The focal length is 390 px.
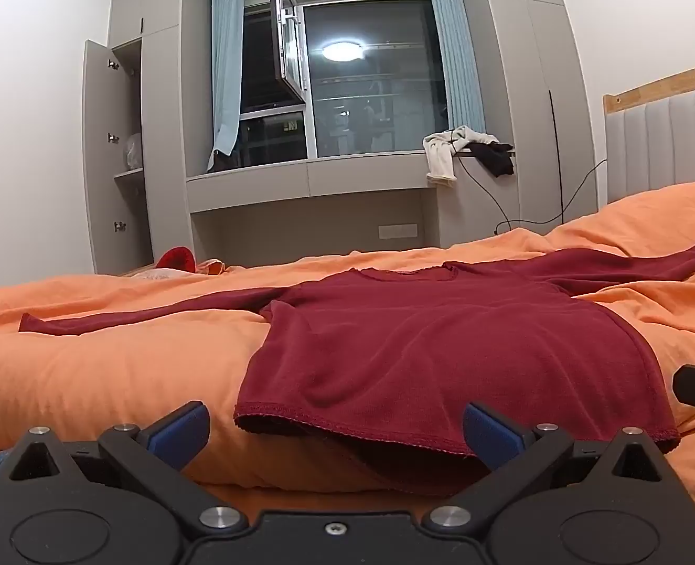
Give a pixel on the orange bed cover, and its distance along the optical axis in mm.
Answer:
(70, 368), 270 mm

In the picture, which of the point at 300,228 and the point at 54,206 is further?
the point at 300,228

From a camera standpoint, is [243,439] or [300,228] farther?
[300,228]

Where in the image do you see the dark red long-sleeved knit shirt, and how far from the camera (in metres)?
[437, 347], 0.288 metres

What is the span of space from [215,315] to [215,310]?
0.82 inches

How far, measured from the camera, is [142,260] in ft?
7.812

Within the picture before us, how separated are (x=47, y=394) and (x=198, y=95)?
7.989ft

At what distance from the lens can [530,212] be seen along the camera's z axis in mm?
2015

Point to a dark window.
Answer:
(374, 80)

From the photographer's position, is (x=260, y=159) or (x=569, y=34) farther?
(x=260, y=159)

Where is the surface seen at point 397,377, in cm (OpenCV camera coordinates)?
(3.3, 6.2, 25.2)

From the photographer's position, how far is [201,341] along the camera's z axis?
0.326 m

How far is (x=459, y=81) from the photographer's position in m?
2.336

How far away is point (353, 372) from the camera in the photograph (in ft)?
0.875

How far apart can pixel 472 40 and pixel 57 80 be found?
2619 mm

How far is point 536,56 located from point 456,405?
2431mm

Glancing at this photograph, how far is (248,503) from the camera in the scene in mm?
250

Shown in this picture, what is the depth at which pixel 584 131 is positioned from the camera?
1907 millimetres

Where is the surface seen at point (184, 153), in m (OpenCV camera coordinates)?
(-0.927, -0.755, 2.027)

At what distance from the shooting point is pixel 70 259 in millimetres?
1718
